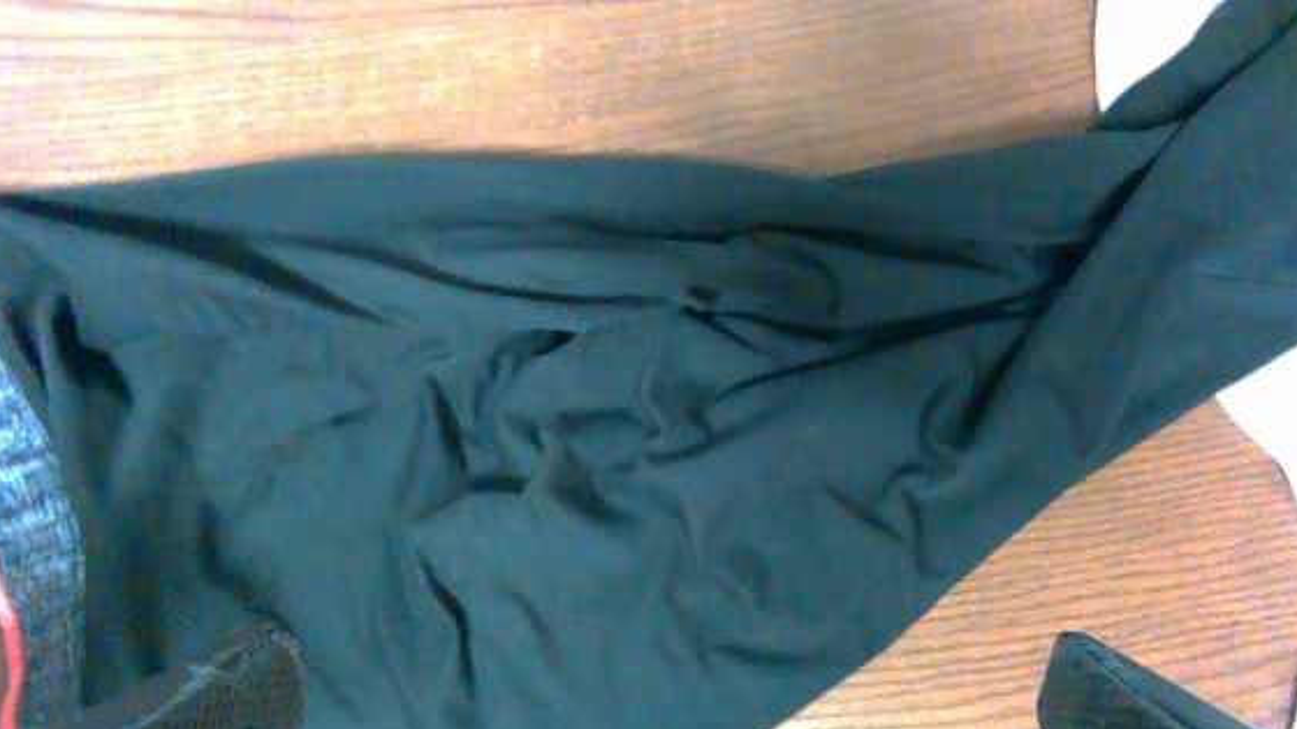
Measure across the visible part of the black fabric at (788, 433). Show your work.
Actual size ≈ 49.5 cm
Edges: (85, 543), (1266, 360)
Size in pixels = √((1266 - 85)² + (543 - 360)²) = 1195 px
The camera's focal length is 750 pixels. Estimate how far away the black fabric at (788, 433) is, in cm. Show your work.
Distance from the camera = focal length × actual size / size in pixels = 750 × 49.5 / 1195 = 31.1 cm
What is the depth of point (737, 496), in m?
0.314
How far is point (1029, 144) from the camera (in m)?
0.319
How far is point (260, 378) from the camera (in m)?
0.334
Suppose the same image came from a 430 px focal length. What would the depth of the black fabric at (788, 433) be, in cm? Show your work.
Distance from the camera = focal length × actual size / size in pixels = 430 × 49.5 / 1195 = 17.8 cm
